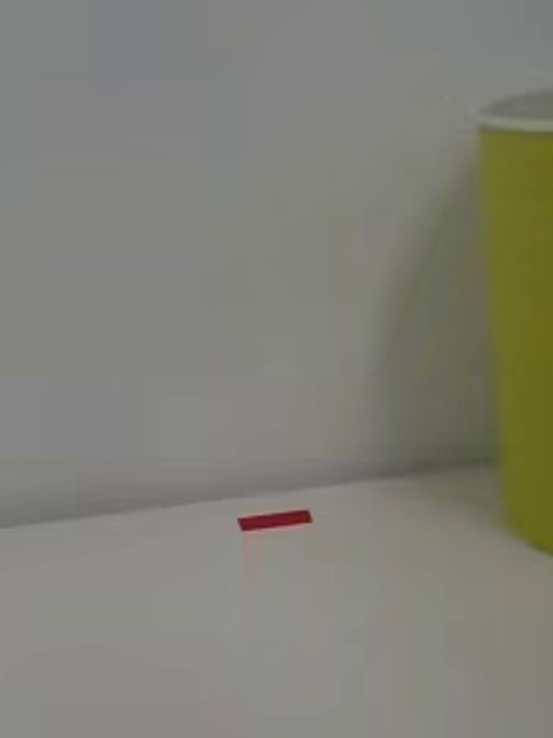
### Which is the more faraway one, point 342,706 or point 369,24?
Point 369,24

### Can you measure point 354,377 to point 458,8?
Approximately 0.216 m

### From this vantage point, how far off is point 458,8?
Approximately 0.601 m

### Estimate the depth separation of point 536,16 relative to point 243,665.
Approximately 0.117 m

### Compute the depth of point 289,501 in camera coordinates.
Approximately 0.672 m

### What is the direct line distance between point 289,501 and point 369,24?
Approximately 0.289 m

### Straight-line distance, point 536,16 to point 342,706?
Approximately 0.396 m

